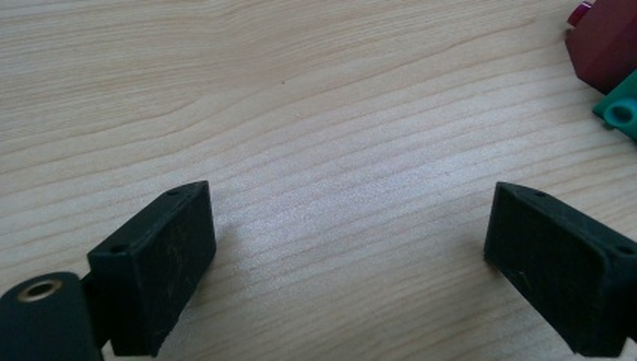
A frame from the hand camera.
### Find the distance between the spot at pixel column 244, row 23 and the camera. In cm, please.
~15 cm

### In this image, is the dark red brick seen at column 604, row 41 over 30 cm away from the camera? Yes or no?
no

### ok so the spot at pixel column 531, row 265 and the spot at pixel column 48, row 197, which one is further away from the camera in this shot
the spot at pixel column 48, row 197

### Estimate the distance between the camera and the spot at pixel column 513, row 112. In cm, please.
~13 cm

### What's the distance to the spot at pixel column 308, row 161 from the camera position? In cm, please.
~12 cm

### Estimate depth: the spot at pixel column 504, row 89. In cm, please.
~13 cm

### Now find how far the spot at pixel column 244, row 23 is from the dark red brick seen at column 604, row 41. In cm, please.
~15 cm

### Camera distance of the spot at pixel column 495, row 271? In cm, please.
~10 cm

